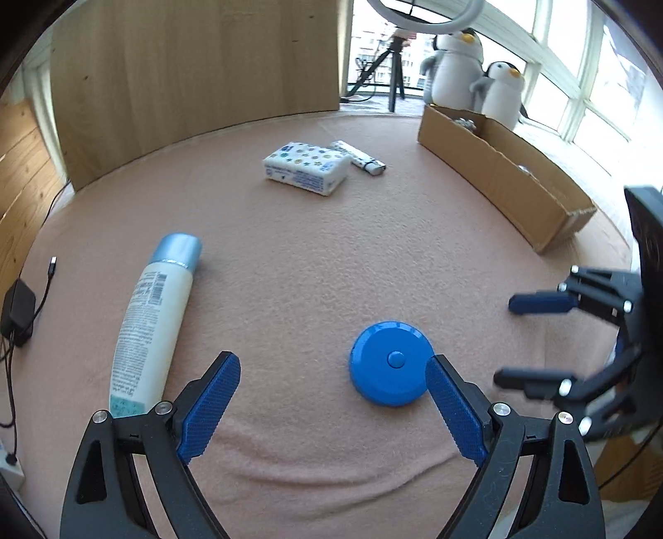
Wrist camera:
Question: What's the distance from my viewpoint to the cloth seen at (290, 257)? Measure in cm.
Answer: 18.9 cm

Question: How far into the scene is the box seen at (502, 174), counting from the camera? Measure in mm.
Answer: 221 mm

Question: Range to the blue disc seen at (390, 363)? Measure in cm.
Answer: 13.0 cm

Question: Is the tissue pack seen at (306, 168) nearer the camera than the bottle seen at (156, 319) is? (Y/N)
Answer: N

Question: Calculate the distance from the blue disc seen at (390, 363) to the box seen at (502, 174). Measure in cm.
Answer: 24.6 cm

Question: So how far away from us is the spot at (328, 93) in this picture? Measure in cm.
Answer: 38.6 cm

